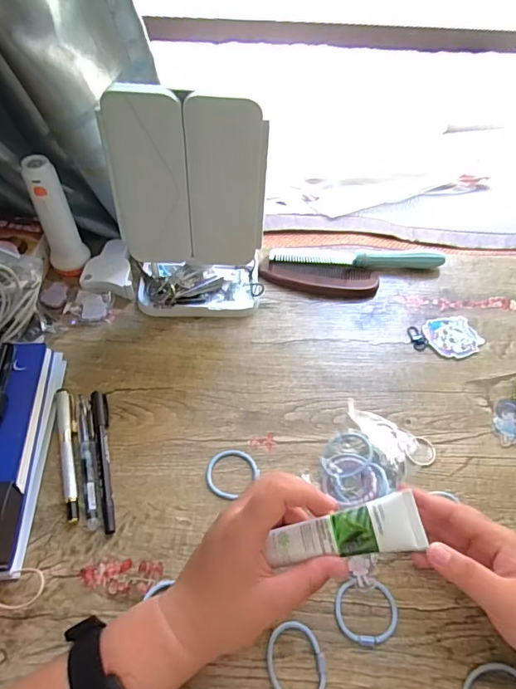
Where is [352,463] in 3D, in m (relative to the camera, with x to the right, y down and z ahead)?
(0.085, 0.108, 0.425)

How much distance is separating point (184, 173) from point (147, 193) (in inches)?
1.67

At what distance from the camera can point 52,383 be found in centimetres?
46.6

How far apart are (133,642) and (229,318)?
336 mm

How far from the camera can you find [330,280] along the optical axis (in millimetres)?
585

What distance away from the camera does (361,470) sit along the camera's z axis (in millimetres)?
417

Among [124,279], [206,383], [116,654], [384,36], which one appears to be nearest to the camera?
[116,654]

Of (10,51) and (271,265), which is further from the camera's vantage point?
(271,265)

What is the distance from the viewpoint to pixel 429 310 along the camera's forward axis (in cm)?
56.5

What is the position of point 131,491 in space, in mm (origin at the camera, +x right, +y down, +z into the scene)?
(-114, 132, 421)

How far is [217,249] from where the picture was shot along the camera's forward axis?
489 millimetres

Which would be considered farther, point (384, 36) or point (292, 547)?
point (384, 36)

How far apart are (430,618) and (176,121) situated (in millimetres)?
453

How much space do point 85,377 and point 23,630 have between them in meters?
0.227

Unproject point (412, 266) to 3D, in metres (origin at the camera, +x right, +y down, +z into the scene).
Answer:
(0.200, -0.101, 0.605)

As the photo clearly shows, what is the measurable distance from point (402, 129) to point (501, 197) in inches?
12.13

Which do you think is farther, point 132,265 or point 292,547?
point 132,265

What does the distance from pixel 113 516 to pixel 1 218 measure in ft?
1.293

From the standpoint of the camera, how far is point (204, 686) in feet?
1.115

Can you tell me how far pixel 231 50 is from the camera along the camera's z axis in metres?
1.003

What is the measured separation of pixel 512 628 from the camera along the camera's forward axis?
0.305 m

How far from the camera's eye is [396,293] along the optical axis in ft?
1.899

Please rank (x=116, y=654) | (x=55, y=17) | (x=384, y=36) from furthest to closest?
1. (x=384, y=36)
2. (x=55, y=17)
3. (x=116, y=654)
